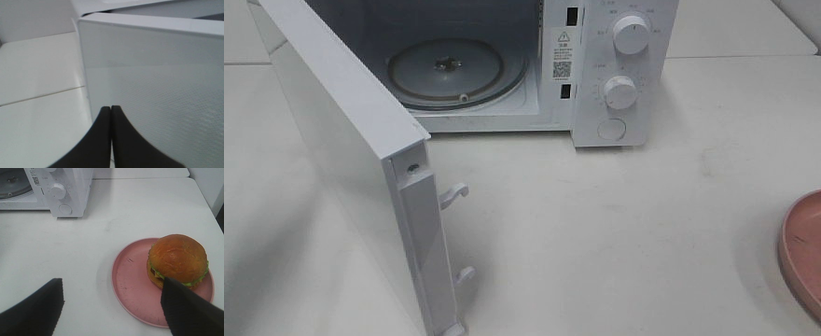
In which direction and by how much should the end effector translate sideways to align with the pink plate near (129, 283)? right: 0.043 m
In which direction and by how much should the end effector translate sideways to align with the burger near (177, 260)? right: 0.117 m
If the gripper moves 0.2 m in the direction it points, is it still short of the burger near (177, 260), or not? no
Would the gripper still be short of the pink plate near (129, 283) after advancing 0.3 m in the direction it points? no
